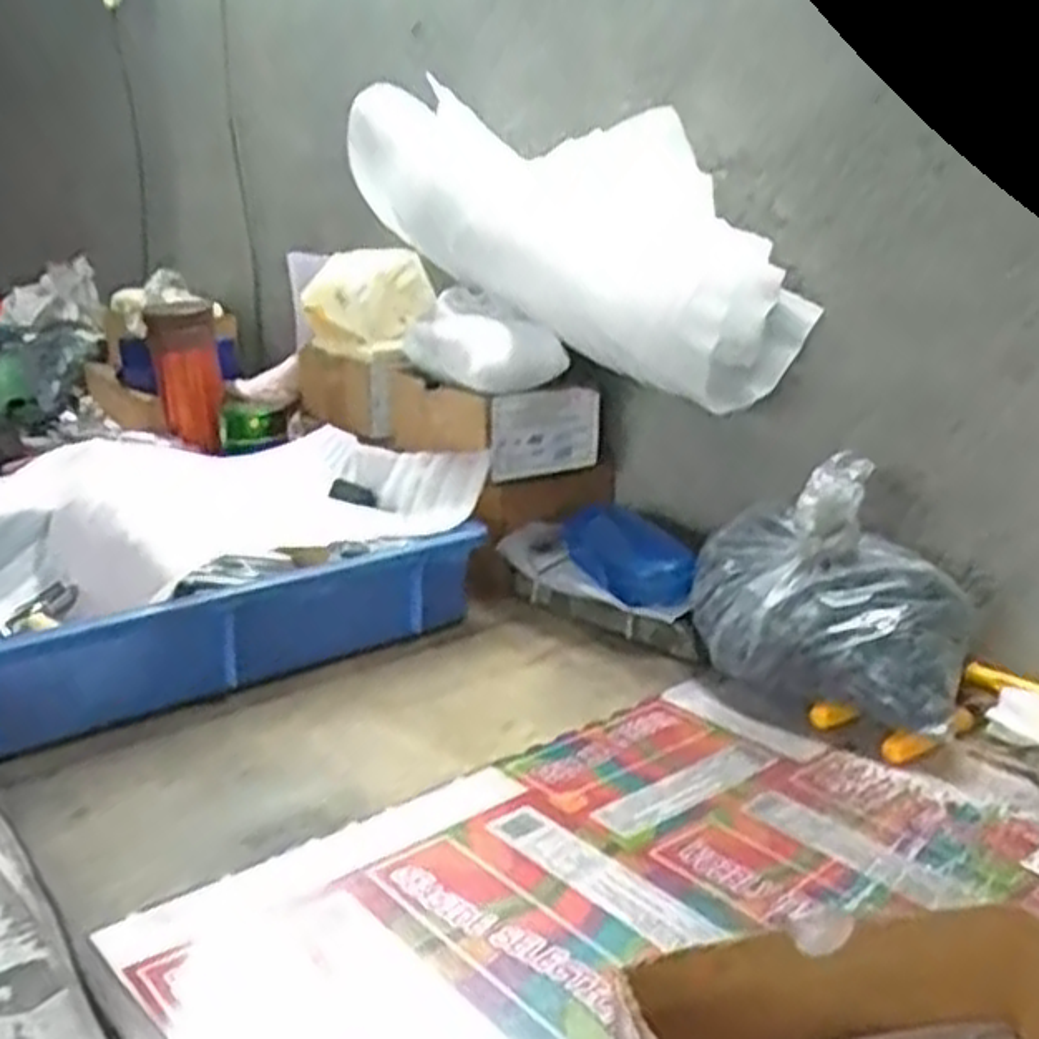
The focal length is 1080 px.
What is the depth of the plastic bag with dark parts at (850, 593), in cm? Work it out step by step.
Edges: (701, 550), (975, 628)
Physical span ≈ 18.1 cm
Span in pixels = √((975 - 701)² + (628 - 550)²) = 285 px
Depth = focal length × physical span / span in pixels = 1080 × 18.1 / 285 = 68.6 cm
